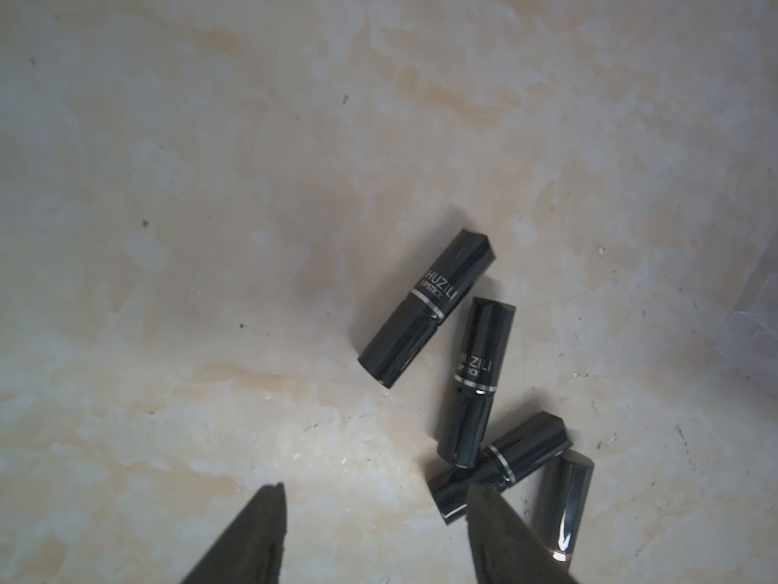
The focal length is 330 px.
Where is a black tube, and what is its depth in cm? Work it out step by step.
Location: (468, 256)
Opposite edges: (371, 374), (484, 235)
Size in the image = sqrt((484 - 371)**2 + (374 - 235)**2) = 179 px
True size ~ 7.5 cm
Distance = focal length * true size / size in the image = 330 * 7.5 / 179 = 13.8 cm
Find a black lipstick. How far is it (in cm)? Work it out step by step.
Location: (529, 447)
Opposite edges: (436, 505), (564, 424)
Size in the image = sqrt((564 - 436)**2 + (505 - 424)**2) = 151 px
True size ~ 7.4 cm
Distance = focal length * true size / size in the image = 330 * 7.4 / 151 = 16.2 cm
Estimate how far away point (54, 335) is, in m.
0.13
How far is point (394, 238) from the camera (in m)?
0.15
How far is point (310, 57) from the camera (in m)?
0.13
